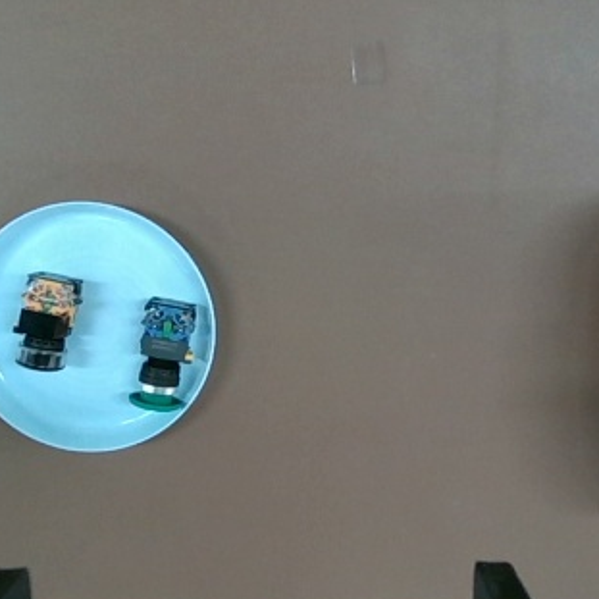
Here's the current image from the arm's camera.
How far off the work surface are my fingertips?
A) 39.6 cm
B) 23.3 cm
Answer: A)
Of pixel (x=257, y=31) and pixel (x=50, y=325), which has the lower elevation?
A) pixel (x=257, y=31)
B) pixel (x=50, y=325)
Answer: A)
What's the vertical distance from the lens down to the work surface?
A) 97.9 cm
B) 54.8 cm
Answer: B)
